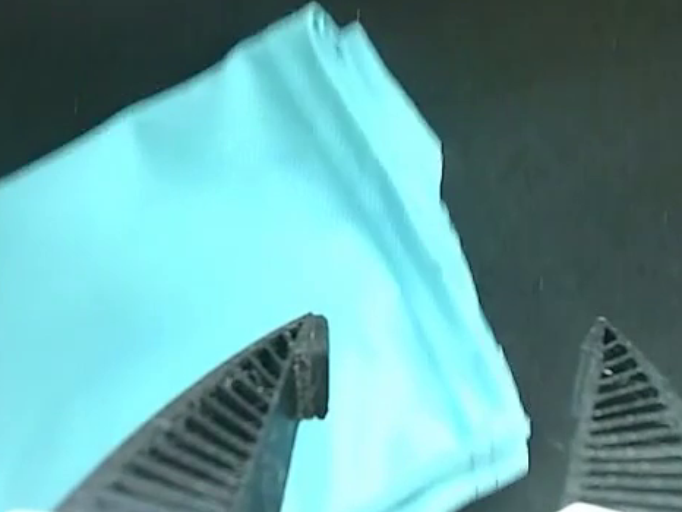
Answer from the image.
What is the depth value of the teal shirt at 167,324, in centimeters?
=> 21.3
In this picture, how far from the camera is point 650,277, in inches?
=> 8.8
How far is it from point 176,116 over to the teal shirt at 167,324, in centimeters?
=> 7.1
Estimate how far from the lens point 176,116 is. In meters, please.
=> 0.226
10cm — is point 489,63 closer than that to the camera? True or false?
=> false
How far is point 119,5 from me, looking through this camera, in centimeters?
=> 24.2
